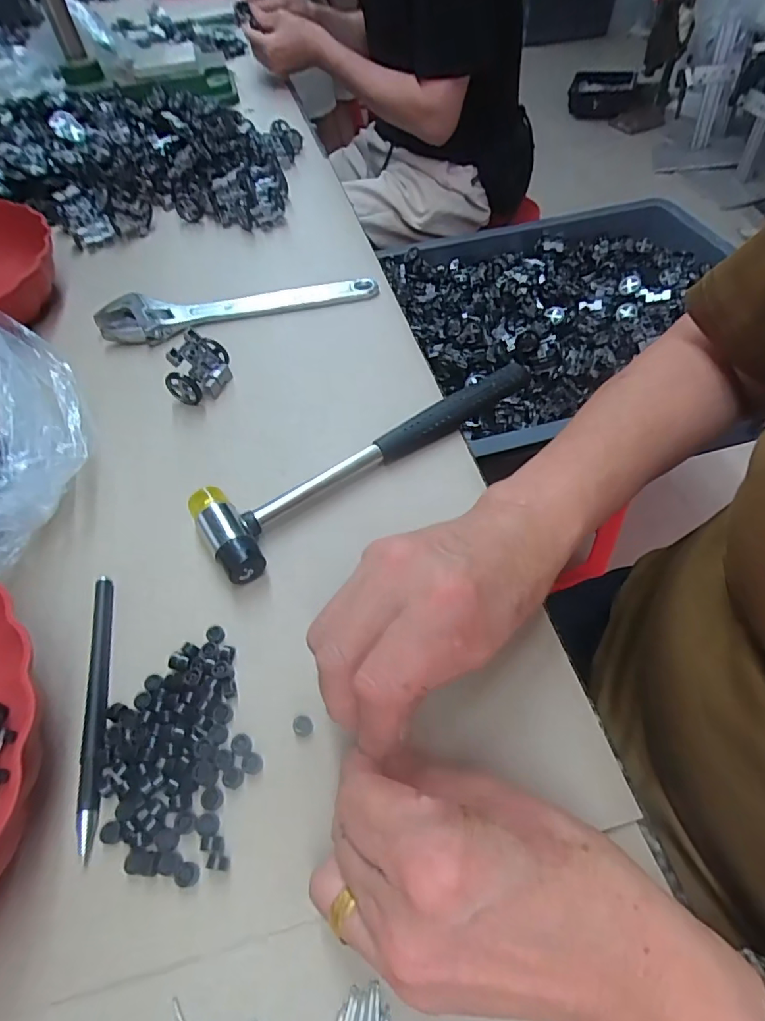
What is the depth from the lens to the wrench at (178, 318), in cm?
44.0
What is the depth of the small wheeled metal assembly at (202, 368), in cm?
37.9
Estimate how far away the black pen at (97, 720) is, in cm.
25.4
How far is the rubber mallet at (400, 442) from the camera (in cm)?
33.4
